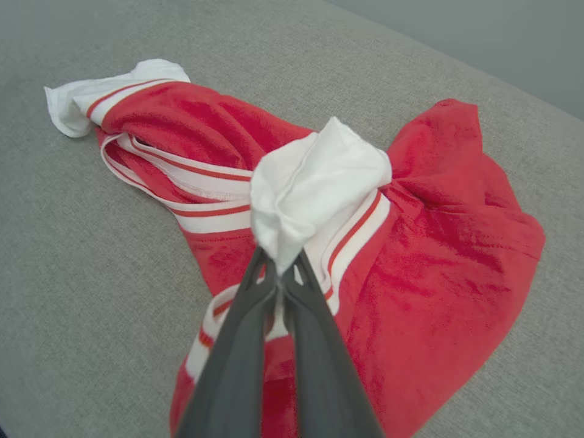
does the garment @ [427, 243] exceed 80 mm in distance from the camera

Yes.

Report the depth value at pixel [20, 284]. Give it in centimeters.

19.4 cm.

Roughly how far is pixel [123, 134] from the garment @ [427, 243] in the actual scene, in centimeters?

22.0 cm.

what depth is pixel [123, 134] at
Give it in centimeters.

20.6 cm.

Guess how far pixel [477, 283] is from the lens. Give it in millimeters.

178 mm.

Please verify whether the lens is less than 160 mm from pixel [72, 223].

No.

